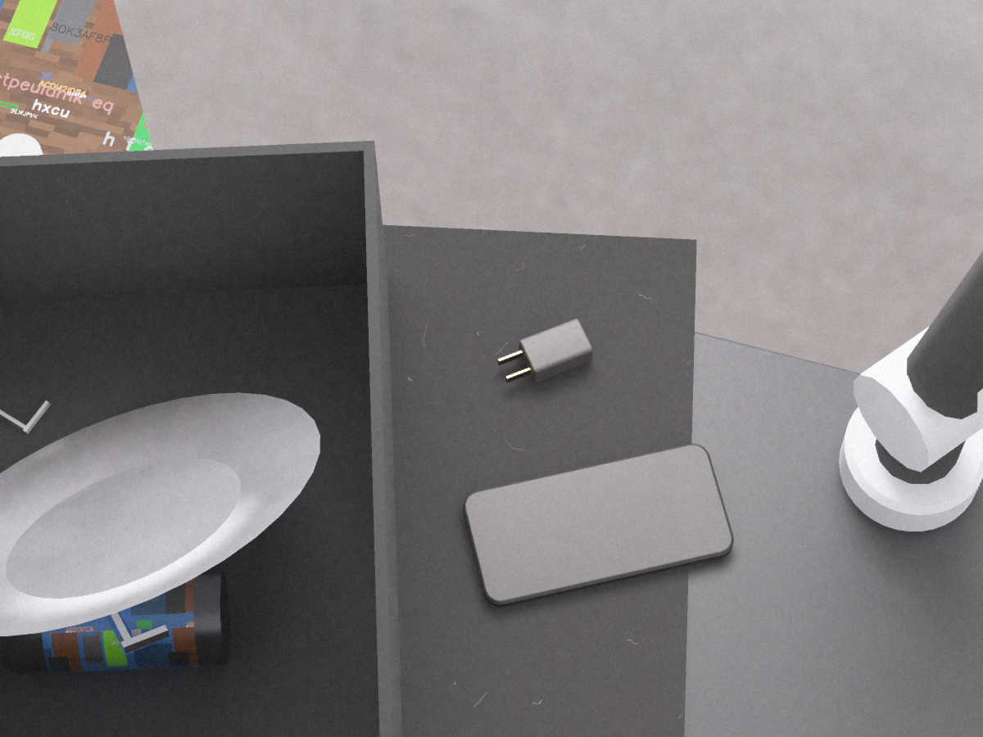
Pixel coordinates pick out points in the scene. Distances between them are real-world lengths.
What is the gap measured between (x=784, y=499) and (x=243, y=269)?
1.180 ft

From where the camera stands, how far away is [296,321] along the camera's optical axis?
60.85 inches

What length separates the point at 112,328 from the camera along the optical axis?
1.544m

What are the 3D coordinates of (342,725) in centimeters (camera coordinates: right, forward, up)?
(-8.6, 143.6, -20.7)

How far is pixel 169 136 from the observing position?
7.095 feet

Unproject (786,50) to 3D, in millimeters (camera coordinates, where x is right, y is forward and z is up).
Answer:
(211, 1772, 227)

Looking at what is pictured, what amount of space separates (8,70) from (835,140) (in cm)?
109.6

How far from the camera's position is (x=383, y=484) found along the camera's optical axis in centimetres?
131.9

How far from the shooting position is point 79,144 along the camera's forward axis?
8.496 ft

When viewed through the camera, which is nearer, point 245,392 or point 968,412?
point 968,412

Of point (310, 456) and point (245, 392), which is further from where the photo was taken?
point (245, 392)

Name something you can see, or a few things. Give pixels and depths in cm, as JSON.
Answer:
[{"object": "plate", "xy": [144, 504], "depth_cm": 142.7}, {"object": "phone", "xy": [597, 525], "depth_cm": 148.1}]

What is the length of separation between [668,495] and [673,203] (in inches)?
22.44

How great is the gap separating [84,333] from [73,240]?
80mm

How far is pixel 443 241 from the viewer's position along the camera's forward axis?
1.572 m

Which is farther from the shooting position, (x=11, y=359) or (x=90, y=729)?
(x=11, y=359)

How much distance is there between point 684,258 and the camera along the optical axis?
5.137ft

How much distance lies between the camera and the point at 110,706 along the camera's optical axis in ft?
4.730
